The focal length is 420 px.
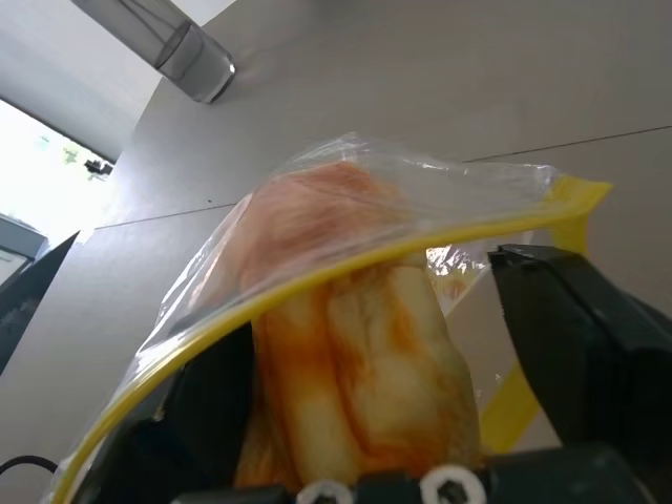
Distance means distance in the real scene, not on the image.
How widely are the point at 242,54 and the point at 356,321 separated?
438mm

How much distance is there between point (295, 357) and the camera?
7.3 cm

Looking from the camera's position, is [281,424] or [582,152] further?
[582,152]

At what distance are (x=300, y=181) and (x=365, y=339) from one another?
0.145 feet

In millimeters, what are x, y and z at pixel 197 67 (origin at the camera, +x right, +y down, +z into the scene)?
(-148, -202, 448)

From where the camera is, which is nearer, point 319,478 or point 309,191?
point 319,478

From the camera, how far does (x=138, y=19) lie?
426mm

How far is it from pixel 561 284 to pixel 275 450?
57mm

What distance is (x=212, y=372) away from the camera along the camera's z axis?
2.72 inches

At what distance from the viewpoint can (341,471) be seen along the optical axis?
0.064 meters

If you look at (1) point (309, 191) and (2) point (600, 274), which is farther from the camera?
(1) point (309, 191)

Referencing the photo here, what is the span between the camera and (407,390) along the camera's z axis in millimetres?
68

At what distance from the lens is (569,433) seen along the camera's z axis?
0.068 meters

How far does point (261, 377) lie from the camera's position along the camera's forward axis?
76 millimetres

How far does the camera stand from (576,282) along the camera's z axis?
66mm

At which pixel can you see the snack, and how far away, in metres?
[352,358], 0.072 metres

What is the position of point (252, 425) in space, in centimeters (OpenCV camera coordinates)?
(-1.5, 3.2, 7.7)
